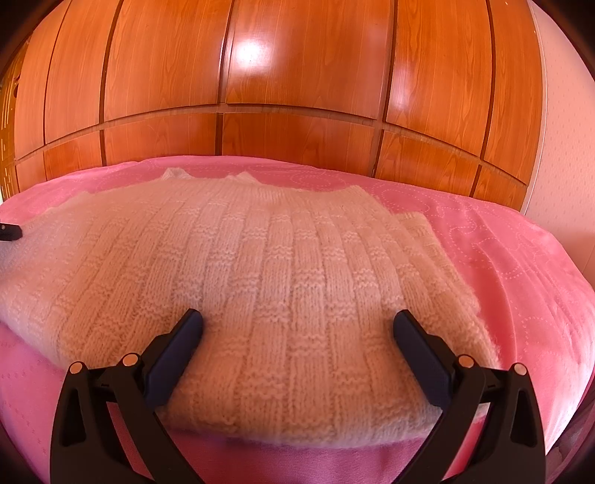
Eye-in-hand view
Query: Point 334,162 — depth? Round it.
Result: The camera is separated from point 334,162 by 0.54 metres.
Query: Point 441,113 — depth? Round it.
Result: The camera is separated from point 441,113 by 0.43 metres.
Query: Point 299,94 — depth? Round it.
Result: The camera is separated from point 299,94 by 0.43 metres.
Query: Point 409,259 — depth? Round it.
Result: The camera is separated from point 409,259 by 0.14 metres.
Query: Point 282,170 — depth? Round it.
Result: The camera is separated from point 282,170 by 0.47 metres.
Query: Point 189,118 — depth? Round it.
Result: The camera is separated from point 189,118 by 0.45 metres.
